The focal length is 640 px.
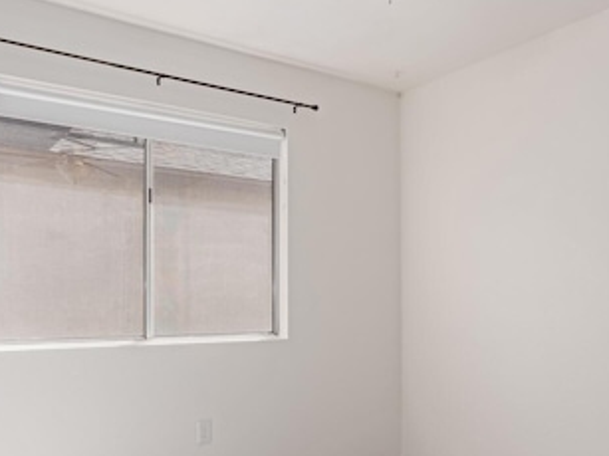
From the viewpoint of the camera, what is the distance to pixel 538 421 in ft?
10.4

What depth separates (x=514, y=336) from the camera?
333cm

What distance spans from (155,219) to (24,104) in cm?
79

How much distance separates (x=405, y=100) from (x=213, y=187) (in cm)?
142

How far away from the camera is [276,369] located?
3.46 meters

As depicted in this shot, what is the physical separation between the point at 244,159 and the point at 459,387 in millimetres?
1755

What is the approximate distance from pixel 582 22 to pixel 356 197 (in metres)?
1.46

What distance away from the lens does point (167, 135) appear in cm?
326

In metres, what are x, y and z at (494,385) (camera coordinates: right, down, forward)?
(1.01, 0.84, 3.39)

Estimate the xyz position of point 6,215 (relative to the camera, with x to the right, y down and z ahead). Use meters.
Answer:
(-1.31, -0.05, 2.83)

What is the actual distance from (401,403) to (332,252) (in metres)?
1.07

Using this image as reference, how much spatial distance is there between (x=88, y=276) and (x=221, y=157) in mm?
965

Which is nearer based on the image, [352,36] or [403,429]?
[352,36]

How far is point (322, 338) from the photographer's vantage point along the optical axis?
3.66 meters

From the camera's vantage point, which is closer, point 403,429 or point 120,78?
point 120,78

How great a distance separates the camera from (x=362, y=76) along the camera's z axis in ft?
12.7

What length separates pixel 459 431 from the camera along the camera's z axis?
3.56m

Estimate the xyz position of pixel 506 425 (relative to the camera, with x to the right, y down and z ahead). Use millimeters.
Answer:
(1057, 1035, 3309)

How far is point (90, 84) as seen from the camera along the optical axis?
299 cm

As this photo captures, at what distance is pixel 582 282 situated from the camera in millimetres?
3057

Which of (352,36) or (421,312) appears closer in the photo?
(352,36)
